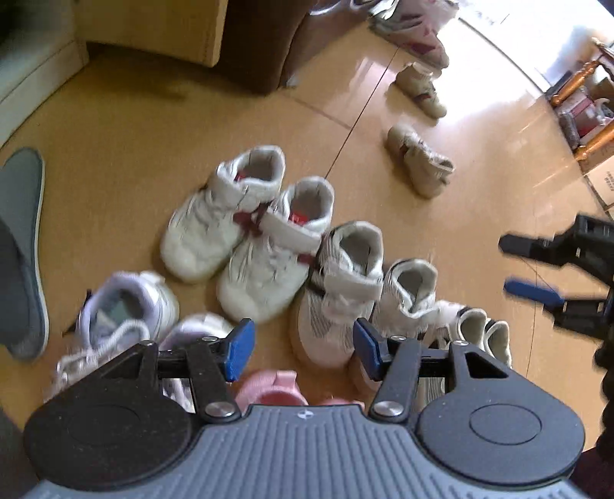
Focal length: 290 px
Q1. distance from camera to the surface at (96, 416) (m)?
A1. 0.047 m

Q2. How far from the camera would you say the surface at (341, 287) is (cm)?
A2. 26.4 cm

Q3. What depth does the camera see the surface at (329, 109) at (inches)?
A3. 16.4 in

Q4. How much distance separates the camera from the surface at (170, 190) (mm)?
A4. 299 mm

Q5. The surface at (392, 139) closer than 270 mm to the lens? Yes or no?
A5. no

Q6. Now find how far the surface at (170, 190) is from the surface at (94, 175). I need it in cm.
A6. 11.1 cm

